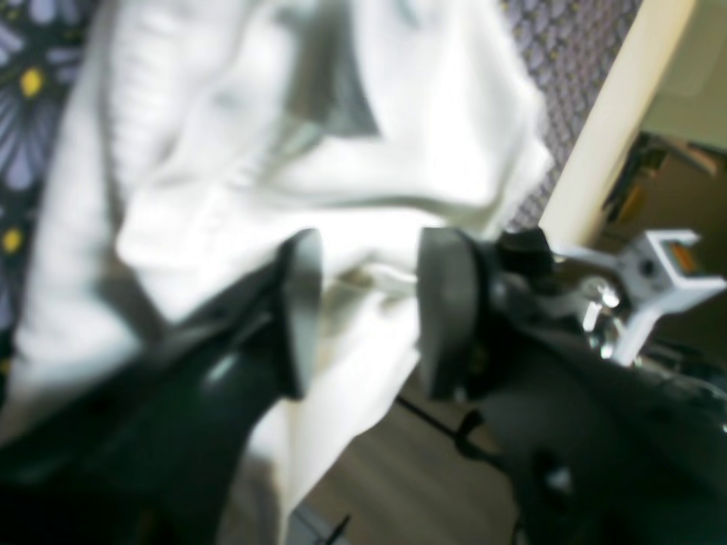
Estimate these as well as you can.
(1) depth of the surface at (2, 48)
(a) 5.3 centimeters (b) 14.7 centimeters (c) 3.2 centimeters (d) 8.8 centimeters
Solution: d
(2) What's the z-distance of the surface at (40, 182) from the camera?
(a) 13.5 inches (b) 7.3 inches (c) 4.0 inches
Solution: c
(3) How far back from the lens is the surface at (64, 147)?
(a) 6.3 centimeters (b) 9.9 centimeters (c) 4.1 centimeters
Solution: b
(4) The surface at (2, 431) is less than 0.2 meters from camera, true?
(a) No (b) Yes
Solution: b
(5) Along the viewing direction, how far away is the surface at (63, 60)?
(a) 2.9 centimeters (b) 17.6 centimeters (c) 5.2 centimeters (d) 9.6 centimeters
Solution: d
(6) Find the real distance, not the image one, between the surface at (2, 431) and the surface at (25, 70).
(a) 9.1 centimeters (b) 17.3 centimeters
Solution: a
